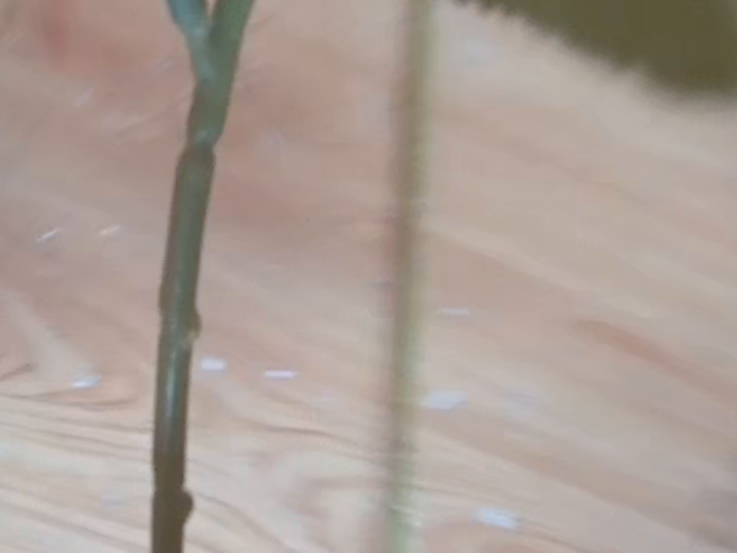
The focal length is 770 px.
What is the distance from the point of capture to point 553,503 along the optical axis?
237mm

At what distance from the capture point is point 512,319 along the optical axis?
0.786 ft

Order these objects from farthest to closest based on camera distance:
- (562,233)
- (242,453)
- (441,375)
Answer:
(562,233) > (441,375) > (242,453)

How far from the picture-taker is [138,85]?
7.92 inches

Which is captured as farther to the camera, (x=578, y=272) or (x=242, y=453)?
(x=578, y=272)

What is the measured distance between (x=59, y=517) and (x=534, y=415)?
13.4 cm

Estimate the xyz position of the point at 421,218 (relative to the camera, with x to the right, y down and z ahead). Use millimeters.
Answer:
(12, -16, 232)

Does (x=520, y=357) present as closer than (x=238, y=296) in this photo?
No

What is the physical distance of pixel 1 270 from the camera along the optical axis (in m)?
0.180

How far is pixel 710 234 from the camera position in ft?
0.887

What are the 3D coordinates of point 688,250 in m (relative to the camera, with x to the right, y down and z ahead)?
(0.090, -0.008, 0.267)

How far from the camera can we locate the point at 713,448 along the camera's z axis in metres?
0.261

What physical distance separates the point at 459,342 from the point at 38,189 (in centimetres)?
12.4

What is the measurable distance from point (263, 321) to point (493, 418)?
0.230 ft

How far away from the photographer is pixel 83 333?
0.188 m

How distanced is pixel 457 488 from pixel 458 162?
8.6cm

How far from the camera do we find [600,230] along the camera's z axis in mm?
255
